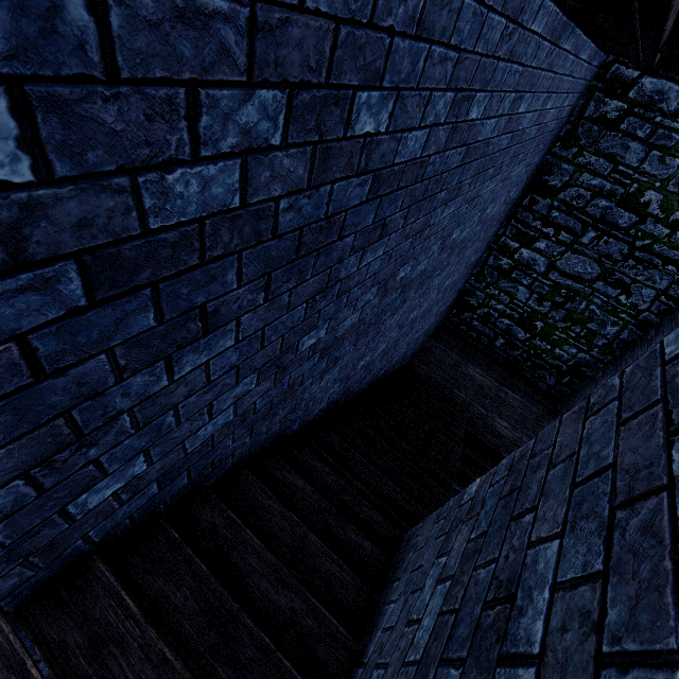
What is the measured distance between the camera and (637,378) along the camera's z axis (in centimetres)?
130

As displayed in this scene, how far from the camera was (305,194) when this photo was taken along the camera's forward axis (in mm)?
1504

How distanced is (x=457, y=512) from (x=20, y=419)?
7.40 feet

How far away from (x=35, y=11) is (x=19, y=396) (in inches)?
36.7

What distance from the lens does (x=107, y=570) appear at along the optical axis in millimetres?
1762

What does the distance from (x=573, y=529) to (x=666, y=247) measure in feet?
28.6

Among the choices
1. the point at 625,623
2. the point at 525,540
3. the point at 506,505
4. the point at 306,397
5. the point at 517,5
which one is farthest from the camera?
the point at 306,397

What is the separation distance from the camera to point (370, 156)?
1752 millimetres

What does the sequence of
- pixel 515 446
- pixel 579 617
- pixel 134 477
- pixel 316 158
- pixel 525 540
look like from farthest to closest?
pixel 515 446, pixel 134 477, pixel 316 158, pixel 525 540, pixel 579 617

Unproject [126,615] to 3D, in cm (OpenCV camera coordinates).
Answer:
(-104, 135, 166)

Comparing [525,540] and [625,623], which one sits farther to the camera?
[525,540]

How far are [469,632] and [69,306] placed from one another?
5.46 feet

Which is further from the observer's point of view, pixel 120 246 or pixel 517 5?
pixel 517 5

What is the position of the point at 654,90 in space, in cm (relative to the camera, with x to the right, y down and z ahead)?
(560, -443, 604)

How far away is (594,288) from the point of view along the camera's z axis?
26.2 ft

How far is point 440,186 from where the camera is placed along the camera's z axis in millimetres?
2918

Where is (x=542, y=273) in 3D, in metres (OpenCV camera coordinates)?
(5.08, -1.66, 8.48)

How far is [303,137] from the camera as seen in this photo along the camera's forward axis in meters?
1.30

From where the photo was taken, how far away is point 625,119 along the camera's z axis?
21.0ft

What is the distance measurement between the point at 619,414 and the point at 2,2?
1.92 meters

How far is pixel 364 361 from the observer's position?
4664 mm

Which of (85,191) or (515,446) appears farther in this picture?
(515,446)

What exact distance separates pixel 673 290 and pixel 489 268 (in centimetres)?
371
